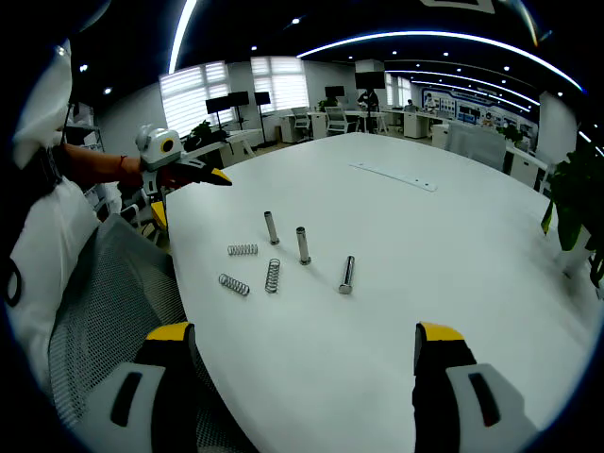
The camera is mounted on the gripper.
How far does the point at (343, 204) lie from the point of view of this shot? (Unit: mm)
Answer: The depth is 423 millimeters.
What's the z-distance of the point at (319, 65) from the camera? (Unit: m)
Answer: 4.343 meters, roughly.
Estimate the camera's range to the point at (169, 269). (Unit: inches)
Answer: The point at (169, 269) sits about 13.4 inches away.
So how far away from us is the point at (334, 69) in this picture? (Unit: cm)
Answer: That's 463.8 centimeters.
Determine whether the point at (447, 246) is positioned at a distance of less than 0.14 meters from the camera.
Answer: no
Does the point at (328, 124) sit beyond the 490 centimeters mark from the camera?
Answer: no
